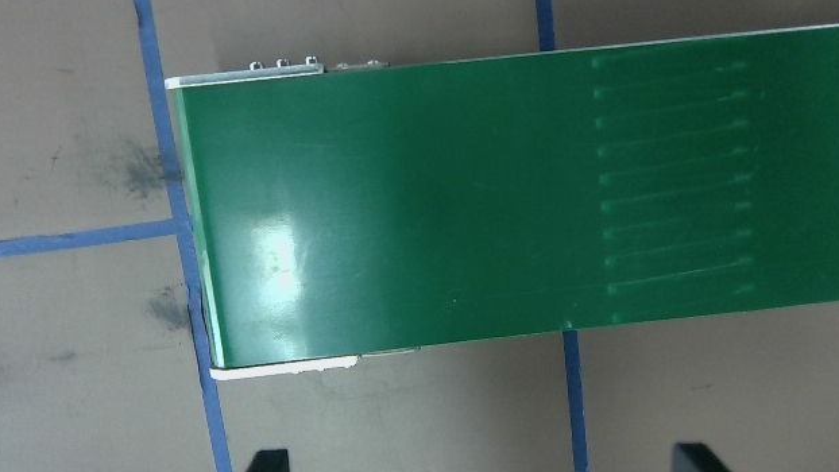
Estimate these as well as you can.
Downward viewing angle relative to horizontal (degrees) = 81
